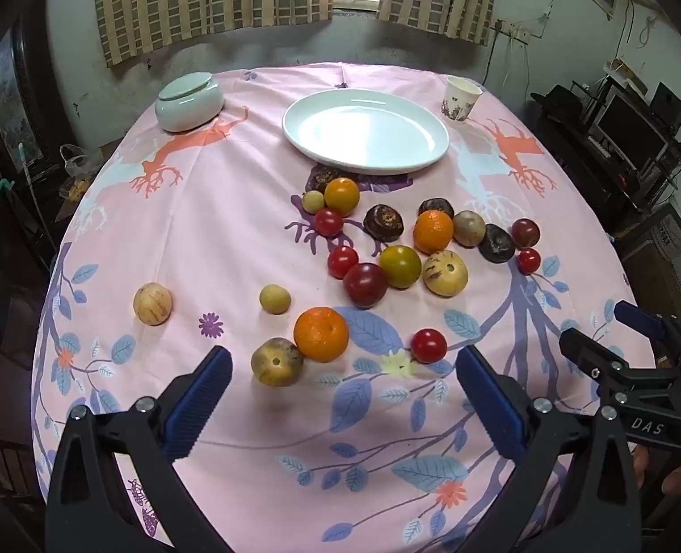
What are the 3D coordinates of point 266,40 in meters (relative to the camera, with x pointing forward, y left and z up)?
(0.753, 0.294, 0.923)

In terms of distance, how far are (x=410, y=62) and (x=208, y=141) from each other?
102.6 cm

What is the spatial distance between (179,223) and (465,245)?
1.147ft

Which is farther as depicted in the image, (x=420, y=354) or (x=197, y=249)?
(x=197, y=249)

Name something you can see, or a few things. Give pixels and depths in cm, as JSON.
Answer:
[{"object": "empty white oval plate", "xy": [366, 130], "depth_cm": 40.1}, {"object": "lidded pale-green bowl", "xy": [189, 101], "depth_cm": 35.5}, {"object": "small red tomato", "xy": [428, 345], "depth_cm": 22.1}, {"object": "paper cup", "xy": [462, 99], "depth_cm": 39.2}, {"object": "counter", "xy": [236, 235], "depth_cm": 29.1}, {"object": "speckled yellow fruit", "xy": [277, 361], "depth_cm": 20.8}]

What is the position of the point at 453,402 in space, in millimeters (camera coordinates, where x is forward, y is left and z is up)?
(212, -100, -113)

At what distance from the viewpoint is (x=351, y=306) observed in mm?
261

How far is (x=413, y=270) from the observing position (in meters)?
0.251

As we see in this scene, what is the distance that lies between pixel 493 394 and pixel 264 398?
7.37 inches

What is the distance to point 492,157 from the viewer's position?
1.295 feet

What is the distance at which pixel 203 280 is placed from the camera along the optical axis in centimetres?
26.1

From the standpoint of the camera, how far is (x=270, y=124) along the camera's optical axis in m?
0.399

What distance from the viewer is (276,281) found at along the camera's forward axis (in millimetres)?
269

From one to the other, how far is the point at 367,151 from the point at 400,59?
938mm

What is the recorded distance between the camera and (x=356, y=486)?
0.177m

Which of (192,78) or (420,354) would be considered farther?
(192,78)

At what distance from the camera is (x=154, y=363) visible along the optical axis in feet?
0.696

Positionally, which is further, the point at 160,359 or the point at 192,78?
the point at 192,78
